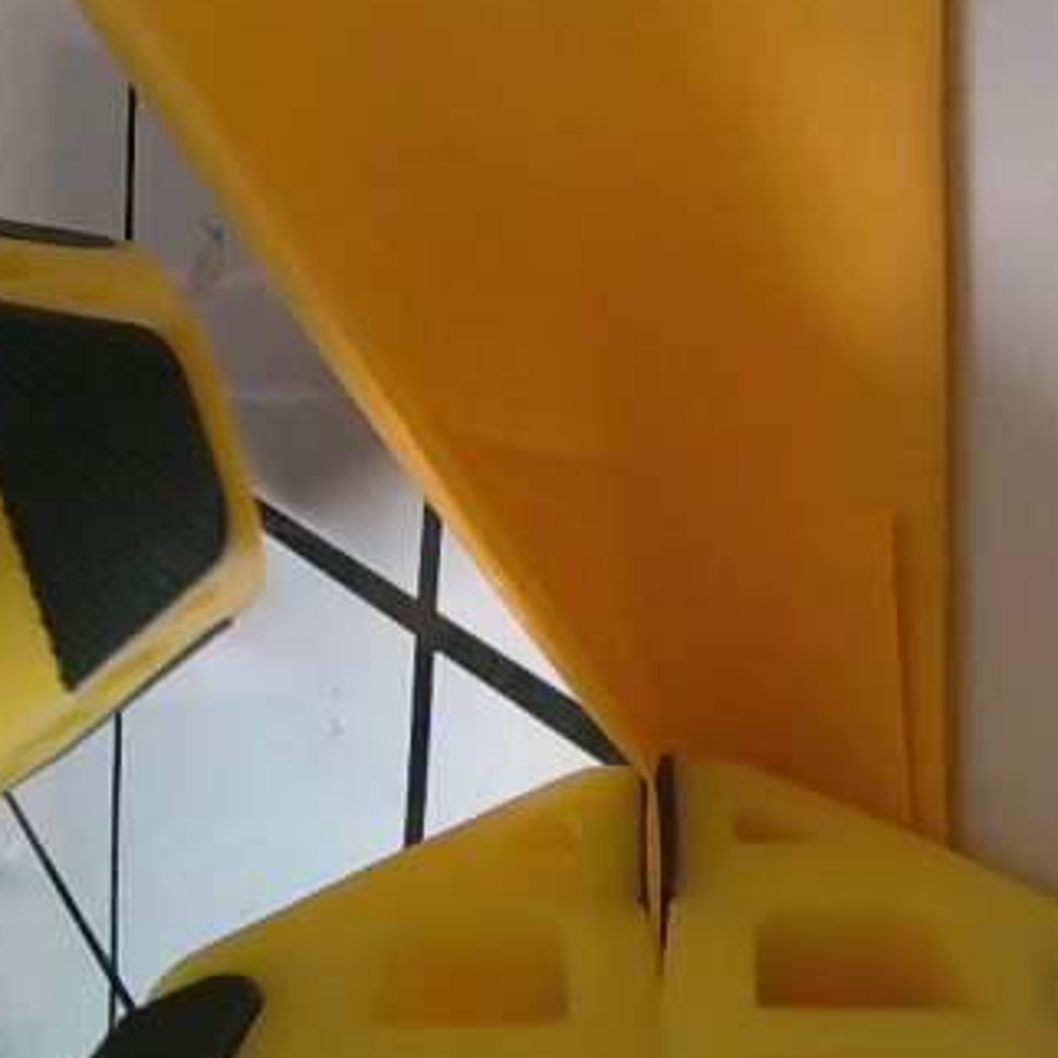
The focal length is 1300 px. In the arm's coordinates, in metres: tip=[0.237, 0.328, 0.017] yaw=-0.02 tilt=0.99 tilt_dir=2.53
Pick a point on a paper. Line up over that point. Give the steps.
Paper: pixel (606, 116)
Spot straight below the gripper: (748, 813)
Offset right in the image ≈ -0.001 m
Offset up in the image ≈ 0.052 m
Image right, in the arm's axes = (cos(yaw), sin(yaw)) = (cos(-0.02), sin(-0.02)) = (1.000, -0.020)
Image up, in the arm's axes = (-sin(yaw), cos(yaw)) = (0.020, 1.000)
Move = offset right * image right + offset up * image up = -0.001 * (1.000, -0.020) + 0.052 * (0.020, 1.000) = (0.000, 0.052) m
Target = tip + move = (0.237, 0.328) + (0.000, 0.052) = (0.237, 0.380) m
Distance to move = sqrt(0.000^2 + 0.052^2) = 0.052 m
Lined up already (within 0.02 m)? 0.052 >= 0.02, so no
